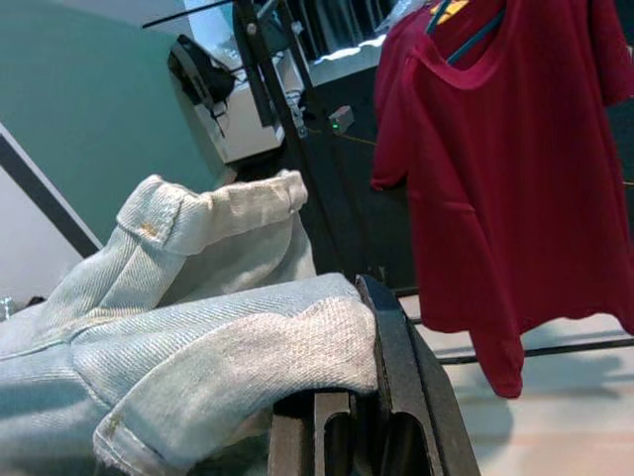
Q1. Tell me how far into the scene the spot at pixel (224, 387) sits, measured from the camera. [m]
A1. 0.069 m

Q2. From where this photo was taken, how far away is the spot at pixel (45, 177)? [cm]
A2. 123.3 cm

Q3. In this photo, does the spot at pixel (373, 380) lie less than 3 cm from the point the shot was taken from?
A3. no

